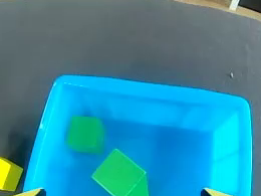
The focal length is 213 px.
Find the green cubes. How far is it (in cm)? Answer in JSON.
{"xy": [119, 173], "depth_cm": 14.9}
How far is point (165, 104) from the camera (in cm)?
17.5
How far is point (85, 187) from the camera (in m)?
0.205
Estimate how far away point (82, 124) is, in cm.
21.0
